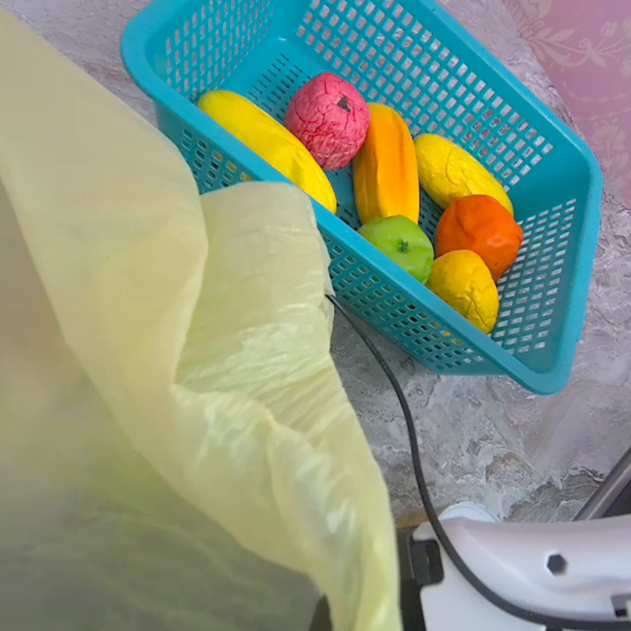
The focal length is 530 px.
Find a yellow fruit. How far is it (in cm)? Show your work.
Pixel: (460, 281)
Opposite edges: (437, 259), (499, 308)
Apparent size = sqrt((499 - 437)**2 + (308 - 259)**2) = 79 px
Physical size ~ 6.0 cm
Depth = focal length * physical size / apparent size = 530 * 6.0 / 79 = 40.3 cm
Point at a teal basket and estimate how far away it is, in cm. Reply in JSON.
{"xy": [294, 2], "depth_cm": 47.8}
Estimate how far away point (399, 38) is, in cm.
47.3
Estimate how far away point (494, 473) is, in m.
0.448
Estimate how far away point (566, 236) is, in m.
0.455
